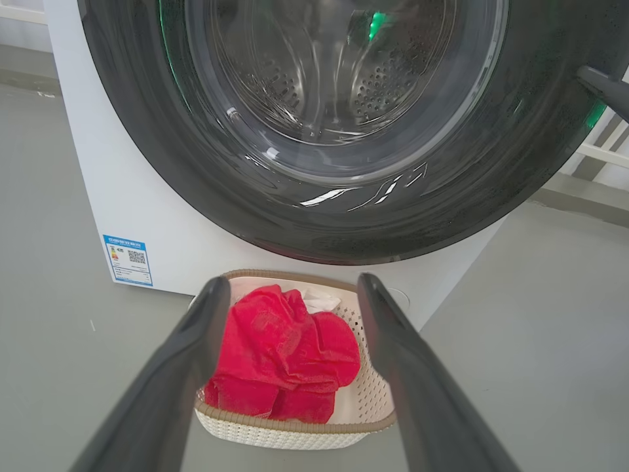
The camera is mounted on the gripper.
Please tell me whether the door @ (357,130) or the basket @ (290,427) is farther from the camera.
door

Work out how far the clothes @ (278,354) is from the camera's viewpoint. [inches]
17.1

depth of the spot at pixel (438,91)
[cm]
36.7

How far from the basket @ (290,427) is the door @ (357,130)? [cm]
36.2

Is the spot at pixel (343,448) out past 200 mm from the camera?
yes

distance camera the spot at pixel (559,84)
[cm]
30.0

